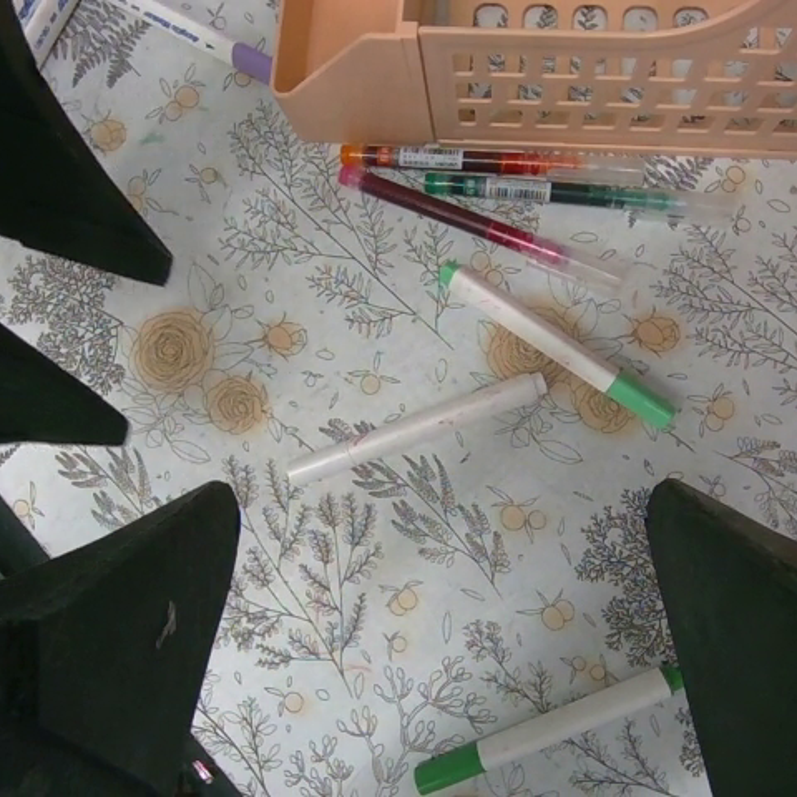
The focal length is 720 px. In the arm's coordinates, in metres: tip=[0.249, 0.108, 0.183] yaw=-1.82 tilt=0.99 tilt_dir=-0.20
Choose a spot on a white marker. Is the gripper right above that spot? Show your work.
White marker: pixel (518, 391)
Spot straight below the gripper: (475, 493)
Offset right in the image ≈ 0.019 m
Offset up in the image ≈ 0.045 m
Image right, in the arm's axes = (cos(yaw), sin(yaw)) = (cos(-1.82), sin(-1.82)) = (-0.247, -0.969)
Image up, in the arm's axes = (-sin(yaw), cos(yaw)) = (0.969, -0.247)
Move = offset right × image right + offset up × image up = 0.019 × (-0.247, -0.969) + 0.045 × (0.969, -0.247) = (0.039, -0.030) m
Goal = tip + move = (0.249, 0.108) + (0.039, -0.030) = (0.288, 0.078) m
Length of the move = √(0.039² + (-0.030)²) = 0.049 m
Lined up (within 0.02 m)? 0.049 ≥ 0.02, so no
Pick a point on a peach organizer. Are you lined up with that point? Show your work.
Peach organizer: pixel (767, 78)
Spot straight below the gripper: (475, 493)
Offset right in the image ≈ 0.114 m
Offset up in the image ≈ 0.155 m
Image right, in the arm's axes = (cos(yaw), sin(yaw)) = (cos(-1.82), sin(-1.82)) = (-0.247, -0.969)
Image up, in the arm's axes = (-sin(yaw), cos(yaw)) = (0.969, -0.247)
Move = offset right × image right + offset up × image up = 0.114 × (-0.247, -0.969) + 0.155 × (0.969, -0.247) = (0.122, -0.149) m
Goal = tip + move = (0.249, 0.108) + (0.122, -0.149) = (0.371, -0.041) m
Length of the move = √(0.122² + (-0.149)²) = 0.193 m
Lined up (within 0.02 m)? 0.193 ≥ 0.02, so no
